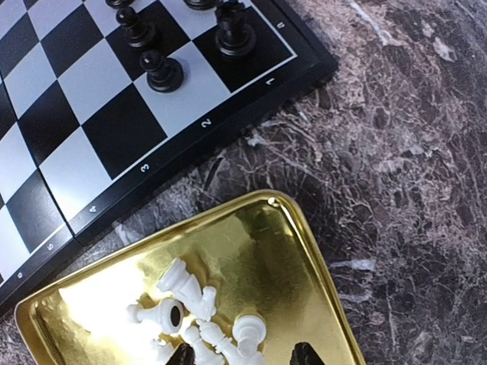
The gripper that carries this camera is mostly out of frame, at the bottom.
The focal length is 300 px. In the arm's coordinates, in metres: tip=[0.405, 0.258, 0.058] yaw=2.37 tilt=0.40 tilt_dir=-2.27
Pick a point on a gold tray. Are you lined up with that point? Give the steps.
Gold tray: pixel (251, 247)
Spot straight below the gripper: (246, 316)
Error right in the picture ≈ 0.003 m
Error up in the picture ≈ 0.032 m
Picture right, in the arm's axes = (cos(yaw), sin(yaw)) = (cos(2.37), sin(2.37)) = (-0.717, 0.697)
Picture up, in the arm's axes = (-sin(yaw), cos(yaw)) = (-0.697, -0.717)
Move = error right × picture right + error up × picture up = 0.003 × (-0.717, 0.697) + 0.032 × (-0.697, -0.717) = (-0.024, -0.021) m
Target = tip + move = (0.405, 0.258) + (-0.024, -0.021) = (0.381, 0.237) m
Length of the move = √((-0.024)² + (-0.021)²) = 0.032 m
Lined up (within 0.02 m)? 0.032 ≥ 0.02, so no
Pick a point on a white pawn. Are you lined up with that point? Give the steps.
White pawn: pixel (209, 361)
Spot straight below the gripper: (246, 316)
Error right in the picture ≈ -0.017 m
Error up in the picture ≈ -0.022 m
Picture right, in the arm's axes = (cos(yaw), sin(yaw)) = (cos(2.37), sin(2.37)) = (-0.717, 0.697)
Picture up, in the arm's axes = (-sin(yaw), cos(yaw)) = (-0.697, -0.717)
Move = error right × picture right + error up × picture up = -0.017 × (-0.717, 0.697) + (-0.022) × (-0.697, -0.717) = (0.028, 0.004) m
Target = tip + move = (0.405, 0.258) + (0.028, 0.004) = (0.433, 0.262) m
Length of the move = √(0.028² + 0.004²) = 0.028 m
Lined up (within 0.02 m)? 0.028 ≥ 0.02, so no
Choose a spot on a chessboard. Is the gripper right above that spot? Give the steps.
Chessboard: pixel (79, 135)
Spot straight below the gripper: (246, 316)
Error right in the picture ≈ -0.076 m
Error up in the picture ≈ 0.084 m
Picture right, in the arm's axes = (cos(yaw), sin(yaw)) = (cos(2.37), sin(2.37)) = (-0.717, 0.697)
Picture up, in the arm's axes = (-sin(yaw), cos(yaw)) = (-0.697, -0.717)
Move = error right × picture right + error up × picture up = -0.076 × (-0.717, 0.697) + 0.084 × (-0.697, -0.717) = (-0.004, -0.113) m
Target = tip + move = (0.405, 0.258) + (-0.004, -0.113) = (0.401, 0.145) m
Length of the move = √((-0.004)² + (-0.113)²) = 0.113 m
Lined up (within 0.02 m)? 0.113 ≥ 0.02, so no
